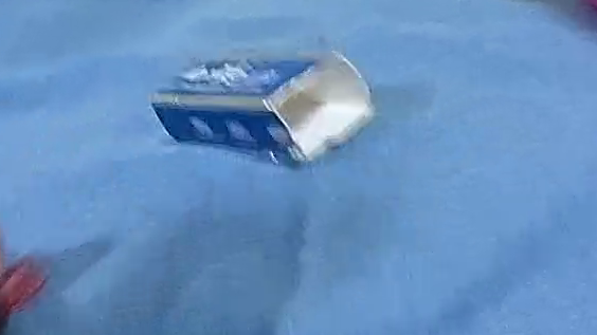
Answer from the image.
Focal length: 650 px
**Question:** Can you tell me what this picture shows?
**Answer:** A slightly blurry view of a dark blue box with an open end and a pale interior on light blue fabric, with a bit of something red at the left edge.

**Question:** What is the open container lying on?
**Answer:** On a light blue cloth

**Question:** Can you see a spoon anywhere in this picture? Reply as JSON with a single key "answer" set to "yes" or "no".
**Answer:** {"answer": "no"}

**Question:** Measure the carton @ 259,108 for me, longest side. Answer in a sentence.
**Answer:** My estimate is 0.111 m.

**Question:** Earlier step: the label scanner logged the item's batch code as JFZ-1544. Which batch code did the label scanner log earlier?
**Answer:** The label scanner logged batch code JFZ-1544.

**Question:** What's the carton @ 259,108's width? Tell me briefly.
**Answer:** About 0.051 m across.

